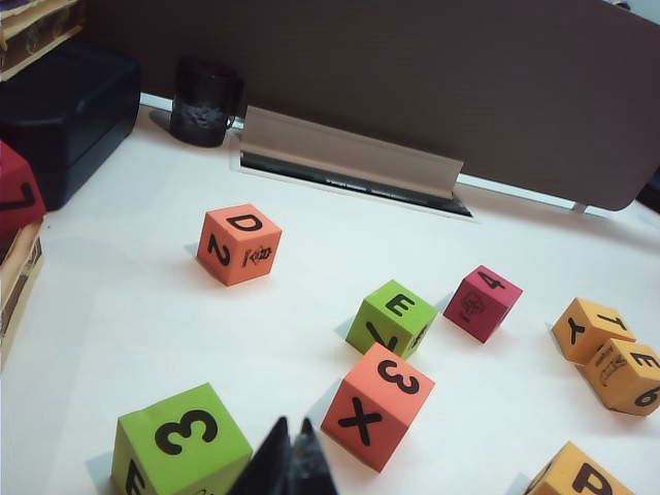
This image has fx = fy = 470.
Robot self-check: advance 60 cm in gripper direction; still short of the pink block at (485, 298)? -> No
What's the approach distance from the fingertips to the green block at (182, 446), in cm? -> 9.2 cm
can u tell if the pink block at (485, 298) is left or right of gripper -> Right
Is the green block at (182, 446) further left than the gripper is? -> Yes
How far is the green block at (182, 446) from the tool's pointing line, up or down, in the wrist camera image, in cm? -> Down: 12.0 cm
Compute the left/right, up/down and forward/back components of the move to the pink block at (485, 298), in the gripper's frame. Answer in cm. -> Right: 15.0 cm, down: 18.8 cm, forward: 31.8 cm
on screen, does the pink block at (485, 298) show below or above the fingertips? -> Above
